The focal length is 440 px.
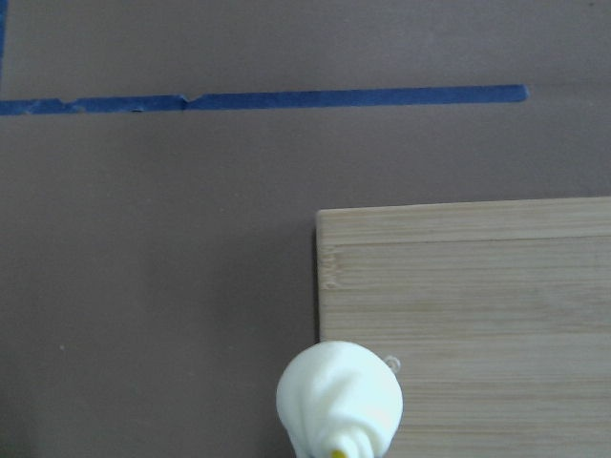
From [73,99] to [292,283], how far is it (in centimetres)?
18.0

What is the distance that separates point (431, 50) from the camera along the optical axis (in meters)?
0.257

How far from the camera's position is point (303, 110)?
259 mm

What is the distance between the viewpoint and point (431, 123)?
25.1 centimetres

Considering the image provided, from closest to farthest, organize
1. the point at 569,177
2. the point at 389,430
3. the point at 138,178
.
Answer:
the point at 389,430 < the point at 569,177 < the point at 138,178

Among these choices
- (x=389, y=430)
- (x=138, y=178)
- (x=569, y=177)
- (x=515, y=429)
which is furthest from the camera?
(x=138, y=178)

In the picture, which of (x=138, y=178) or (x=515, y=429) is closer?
(x=515, y=429)

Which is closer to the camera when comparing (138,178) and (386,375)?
(386,375)

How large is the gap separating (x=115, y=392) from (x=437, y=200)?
210mm

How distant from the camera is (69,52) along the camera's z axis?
11.02 inches

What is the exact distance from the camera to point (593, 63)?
9.69 inches

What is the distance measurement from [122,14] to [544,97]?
0.260 metres

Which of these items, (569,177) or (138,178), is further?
(138,178)

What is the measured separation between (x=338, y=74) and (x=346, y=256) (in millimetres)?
110

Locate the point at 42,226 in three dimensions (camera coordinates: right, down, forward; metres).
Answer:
(-0.159, -0.001, 0.266)

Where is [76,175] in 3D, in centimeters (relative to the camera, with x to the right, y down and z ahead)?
(-14.0, -3.2, 26.8)

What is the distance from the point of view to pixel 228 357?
0.245 meters

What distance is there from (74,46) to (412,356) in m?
0.275

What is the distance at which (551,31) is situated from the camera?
25.1cm

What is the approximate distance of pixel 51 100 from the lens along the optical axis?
277mm

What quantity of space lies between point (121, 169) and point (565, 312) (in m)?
0.254

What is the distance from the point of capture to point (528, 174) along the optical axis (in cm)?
24.1

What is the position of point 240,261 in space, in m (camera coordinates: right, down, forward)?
(-0.038, 0.020, 0.251)
